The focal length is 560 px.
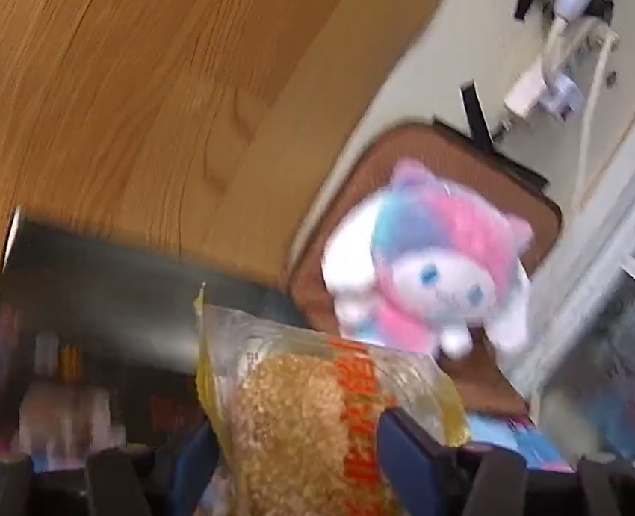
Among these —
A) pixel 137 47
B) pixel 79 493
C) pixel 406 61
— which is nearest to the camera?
pixel 79 493

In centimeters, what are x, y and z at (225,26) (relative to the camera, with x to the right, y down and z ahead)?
(-6.9, -17.6, 39.3)

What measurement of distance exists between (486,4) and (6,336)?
0.487 metres

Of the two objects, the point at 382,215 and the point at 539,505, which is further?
the point at 382,215

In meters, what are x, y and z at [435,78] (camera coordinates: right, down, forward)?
(0.112, -0.172, 0.502)

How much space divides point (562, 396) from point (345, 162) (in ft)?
1.595

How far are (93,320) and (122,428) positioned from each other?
0.059 metres

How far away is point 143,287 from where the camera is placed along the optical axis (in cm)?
35.1

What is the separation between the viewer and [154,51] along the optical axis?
0.382 m

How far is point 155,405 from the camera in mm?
262

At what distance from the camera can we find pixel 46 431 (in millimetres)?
242

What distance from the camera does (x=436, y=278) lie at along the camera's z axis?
461 mm

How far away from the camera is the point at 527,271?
0.718 meters

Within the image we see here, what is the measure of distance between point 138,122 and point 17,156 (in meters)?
0.099

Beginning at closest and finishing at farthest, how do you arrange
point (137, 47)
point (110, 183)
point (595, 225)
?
point (137, 47), point (110, 183), point (595, 225)

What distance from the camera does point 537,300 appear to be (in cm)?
74.3

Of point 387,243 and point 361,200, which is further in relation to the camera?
point 361,200

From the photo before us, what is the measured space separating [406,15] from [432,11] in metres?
0.027

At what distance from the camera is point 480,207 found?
47.5 cm

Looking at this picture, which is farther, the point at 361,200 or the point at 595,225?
the point at 595,225

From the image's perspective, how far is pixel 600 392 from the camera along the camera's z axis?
68.3 centimetres

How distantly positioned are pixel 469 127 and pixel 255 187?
232 millimetres

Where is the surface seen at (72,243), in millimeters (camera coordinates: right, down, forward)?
(-152, -11, 321)
